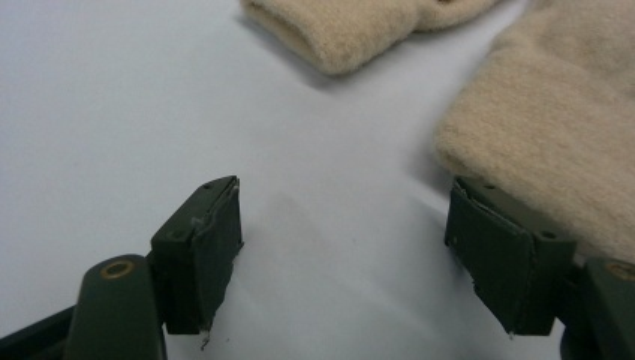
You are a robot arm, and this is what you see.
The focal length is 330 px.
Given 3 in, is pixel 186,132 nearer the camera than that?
No.
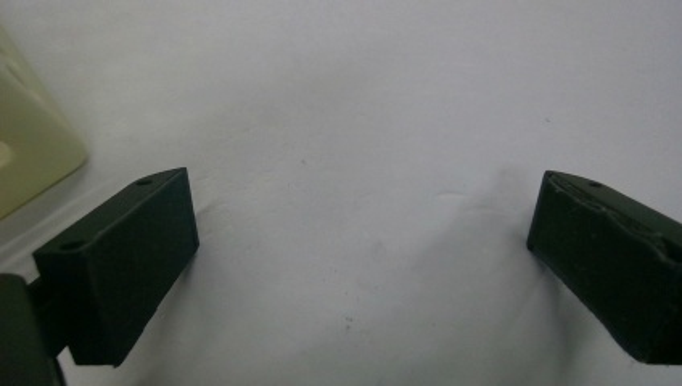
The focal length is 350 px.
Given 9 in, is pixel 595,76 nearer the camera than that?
Yes.
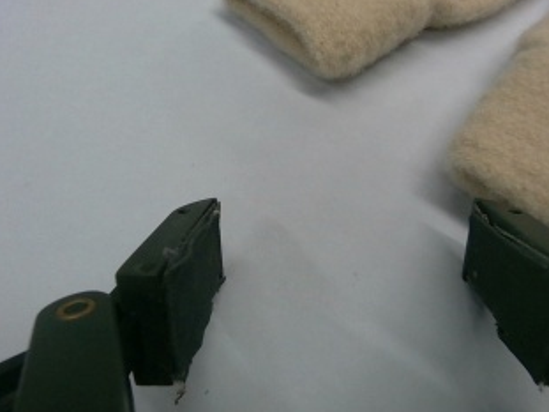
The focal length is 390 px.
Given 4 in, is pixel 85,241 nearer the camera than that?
No.
